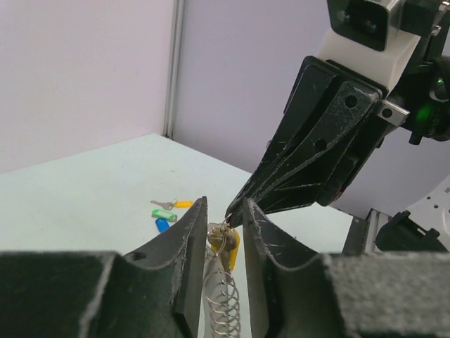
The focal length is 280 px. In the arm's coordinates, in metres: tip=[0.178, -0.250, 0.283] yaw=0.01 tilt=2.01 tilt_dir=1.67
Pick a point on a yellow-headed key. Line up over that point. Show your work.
Yellow-headed key: pixel (232, 248)
Where the gripper would land: (206, 290)
Error right in the picture ≈ 0.013 m
Error up in the picture ≈ 0.022 m
Picture right, in the arm's axes = (cos(yaw), sin(yaw)) = (cos(0.01), sin(0.01)) = (1.000, 0.010)
Picture up, in the arm's axes = (-sin(yaw), cos(yaw)) = (-0.010, 1.000)
Move = error right * picture right + error up * picture up = 0.013 * (1.000, 0.010) + 0.022 * (-0.010, 1.000) = (0.013, 0.022) m
New position = tip + move = (0.178, -0.250) + (0.013, 0.022) = (0.191, -0.228) m
Length of the move = sqrt(0.013^2 + 0.022^2) = 0.026 m
Lined up to begin with (within 0.02 m)? 0.026 >= 0.02, so no
